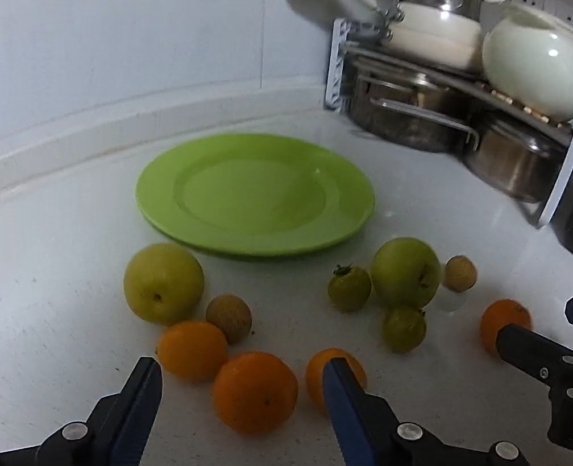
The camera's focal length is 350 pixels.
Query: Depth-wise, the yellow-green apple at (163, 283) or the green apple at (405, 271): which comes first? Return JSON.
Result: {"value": "yellow-green apple"}
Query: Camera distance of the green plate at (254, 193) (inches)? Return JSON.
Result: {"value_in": 13.0}
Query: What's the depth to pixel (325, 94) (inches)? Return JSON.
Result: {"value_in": 22.8}
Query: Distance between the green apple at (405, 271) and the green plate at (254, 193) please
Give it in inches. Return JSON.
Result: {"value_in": 6.7}
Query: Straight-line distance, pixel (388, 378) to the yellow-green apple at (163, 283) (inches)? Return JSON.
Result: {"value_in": 5.6}
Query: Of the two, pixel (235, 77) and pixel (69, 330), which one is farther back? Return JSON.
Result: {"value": "pixel (235, 77)"}
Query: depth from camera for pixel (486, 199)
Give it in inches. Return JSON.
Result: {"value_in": 15.9}
